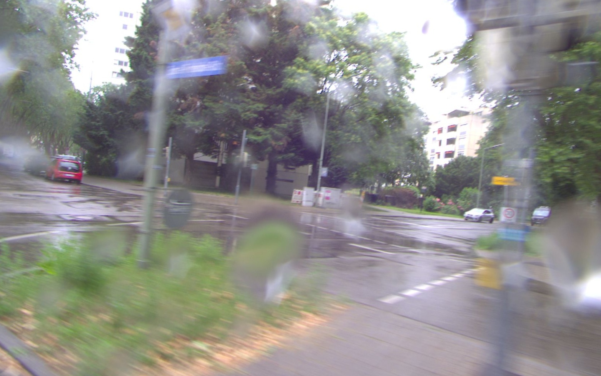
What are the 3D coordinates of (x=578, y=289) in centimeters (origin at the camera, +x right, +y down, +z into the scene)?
(666, 233, 868)

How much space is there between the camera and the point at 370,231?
16.0 m

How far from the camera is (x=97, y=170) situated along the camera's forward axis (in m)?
38.8

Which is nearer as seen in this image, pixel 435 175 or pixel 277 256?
pixel 277 256

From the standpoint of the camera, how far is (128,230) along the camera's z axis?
8.81 metres

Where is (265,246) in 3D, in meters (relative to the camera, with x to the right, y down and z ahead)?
(-0.80, 1.32, 8.96)

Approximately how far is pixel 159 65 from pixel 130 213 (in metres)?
8.48

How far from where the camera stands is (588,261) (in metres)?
12.9

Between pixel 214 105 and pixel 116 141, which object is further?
pixel 116 141

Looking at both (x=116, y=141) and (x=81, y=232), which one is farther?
(x=116, y=141)

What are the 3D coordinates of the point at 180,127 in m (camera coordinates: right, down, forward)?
(-8.35, -4.10, 27.29)

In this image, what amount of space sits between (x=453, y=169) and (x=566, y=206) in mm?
42396

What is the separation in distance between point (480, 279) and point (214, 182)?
38.6 metres

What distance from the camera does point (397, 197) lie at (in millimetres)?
49856

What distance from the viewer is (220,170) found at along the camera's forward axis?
37.8 meters

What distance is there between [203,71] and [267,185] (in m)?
30.9

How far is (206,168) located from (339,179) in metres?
15.4

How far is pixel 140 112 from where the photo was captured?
96.8 ft

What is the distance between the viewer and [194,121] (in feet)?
91.8

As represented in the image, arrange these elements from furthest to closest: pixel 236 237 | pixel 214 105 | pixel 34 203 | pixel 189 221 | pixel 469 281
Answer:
pixel 214 105 → pixel 34 203 → pixel 236 237 → pixel 469 281 → pixel 189 221

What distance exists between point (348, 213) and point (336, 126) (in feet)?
23.5

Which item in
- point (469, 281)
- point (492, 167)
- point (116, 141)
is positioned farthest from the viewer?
point (492, 167)

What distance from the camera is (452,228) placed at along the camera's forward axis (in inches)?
930
